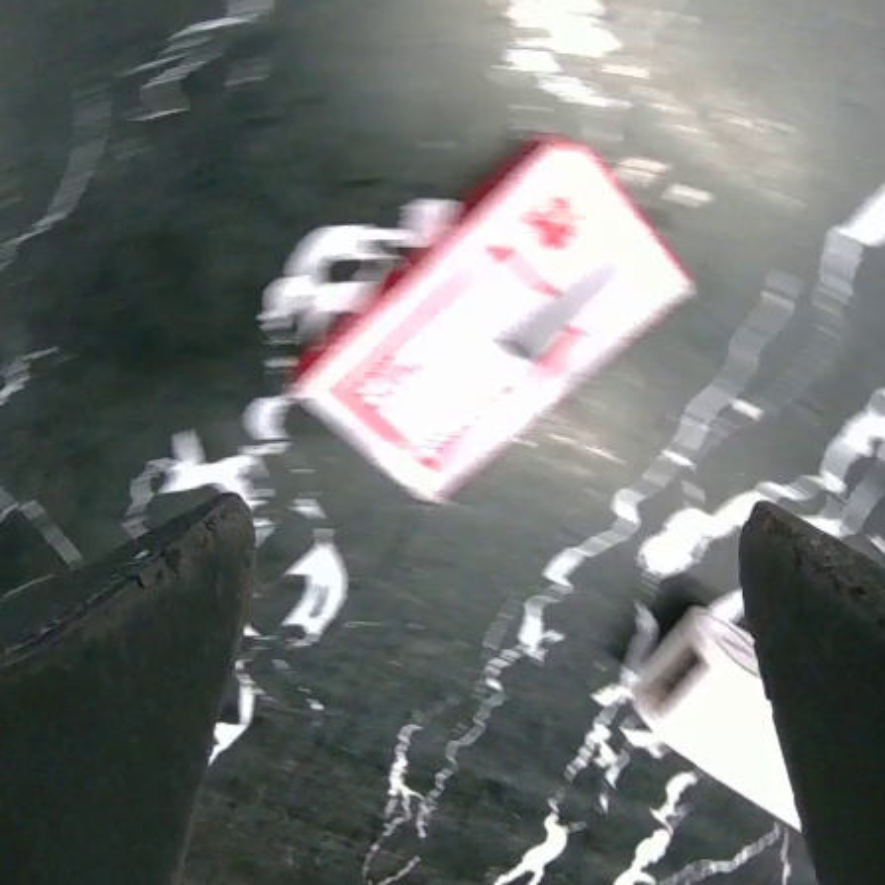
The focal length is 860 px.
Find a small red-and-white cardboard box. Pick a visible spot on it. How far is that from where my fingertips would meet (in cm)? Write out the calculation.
Where the fingertips would meet: at (493, 520), depth ≈ 14.9 cm
Small red-and-white cardboard box: at (549, 280), depth ≈ 16.3 cm
Forward = object depth − fingertip depth = 16.3 − 14.9 = 1.4 cm
Right of the fingertips ≈ 1.0 cm
Down from the fingertips ≈ -4.4 cm
Distance = √(forward² + right² + down²) = √(1.4² + 1.0² + (-4.4)²) = 4.7 cm
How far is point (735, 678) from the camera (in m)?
0.20
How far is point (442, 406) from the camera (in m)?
0.17
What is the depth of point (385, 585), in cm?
20.4
